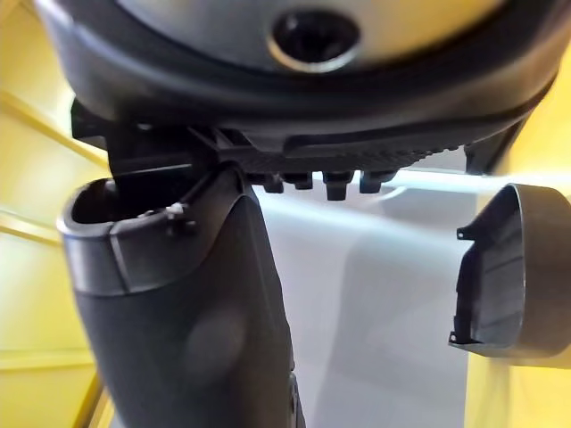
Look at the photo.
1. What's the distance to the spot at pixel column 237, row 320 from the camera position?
7.0 centimeters
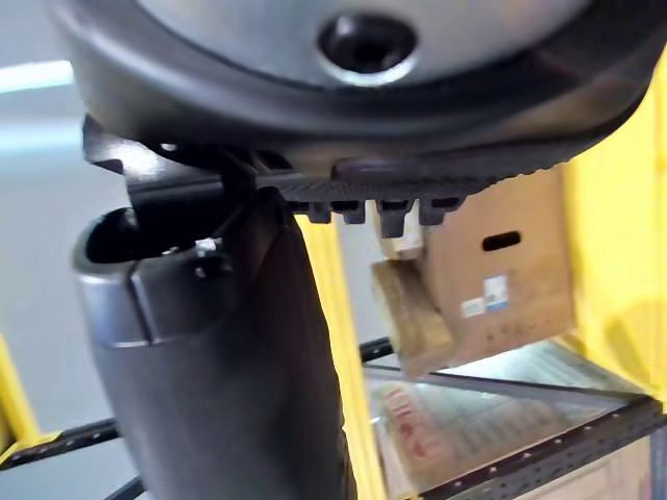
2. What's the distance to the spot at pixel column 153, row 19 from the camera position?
4.1 centimeters
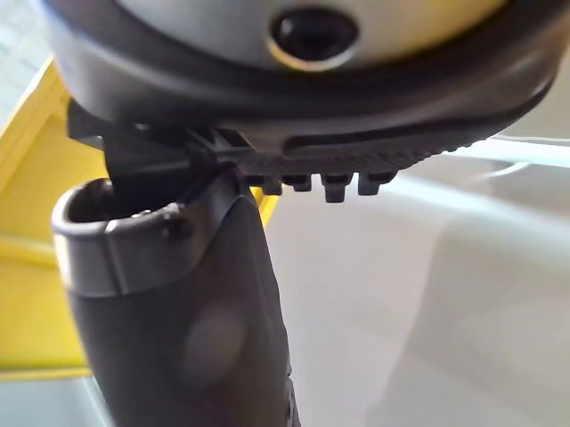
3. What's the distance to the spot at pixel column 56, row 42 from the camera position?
5.2 centimeters
